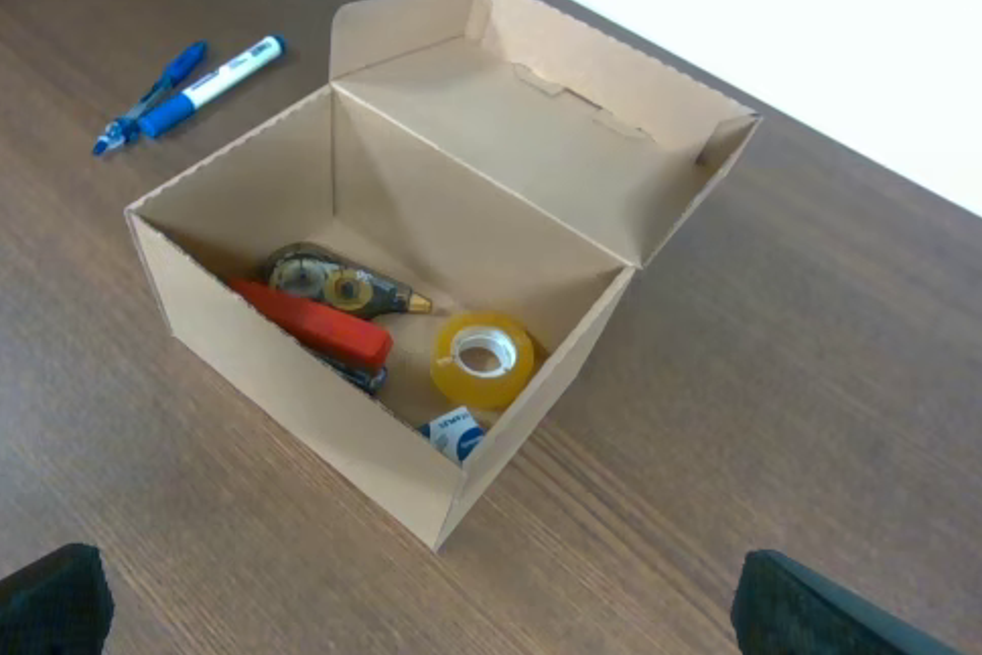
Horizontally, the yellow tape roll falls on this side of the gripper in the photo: right
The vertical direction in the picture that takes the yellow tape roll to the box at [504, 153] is up.
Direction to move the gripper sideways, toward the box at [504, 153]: right.
